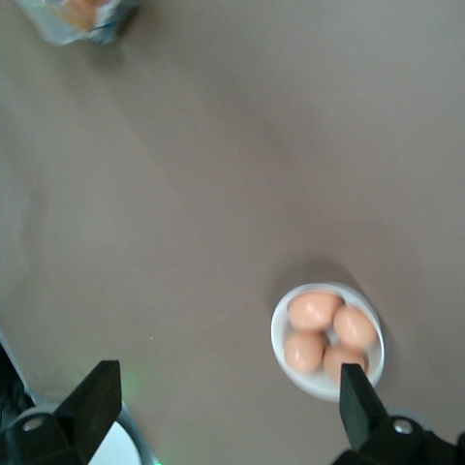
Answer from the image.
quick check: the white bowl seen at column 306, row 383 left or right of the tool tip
right
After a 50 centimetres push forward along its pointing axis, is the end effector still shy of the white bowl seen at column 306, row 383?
no
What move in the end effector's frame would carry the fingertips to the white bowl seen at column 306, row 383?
right: 6.5 centimetres; down: 12.7 centimetres; forward: 22.4 centimetres
